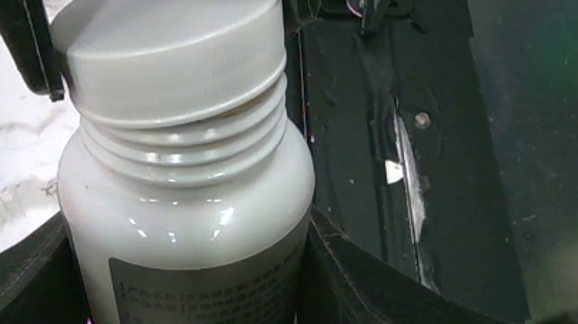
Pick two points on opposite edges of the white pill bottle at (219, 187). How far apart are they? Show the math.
Actual size: about 4.6 cm
Opposite edges: (64, 217), (312, 170)
Size in the image = sqrt((312 - 64)^2 + (217 - 170)^2) = 252 px
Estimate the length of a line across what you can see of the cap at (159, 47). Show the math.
Actual size: about 3.3 cm
Opposite edges: (65, 71), (281, 17)
Size in the image = sqrt((281 - 65)^2 + (71 - 17)^2) = 223 px
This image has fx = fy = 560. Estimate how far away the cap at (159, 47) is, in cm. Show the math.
Depth = focal length * actual size / size in the image = 560 * 3.3 / 223 = 8.3 cm
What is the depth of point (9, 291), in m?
0.088
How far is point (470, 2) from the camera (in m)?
0.417
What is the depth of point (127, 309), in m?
0.103
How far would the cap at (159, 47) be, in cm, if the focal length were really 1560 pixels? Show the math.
Depth = focal length * actual size / size in the image = 1560 * 3.3 / 223 = 23.1 cm
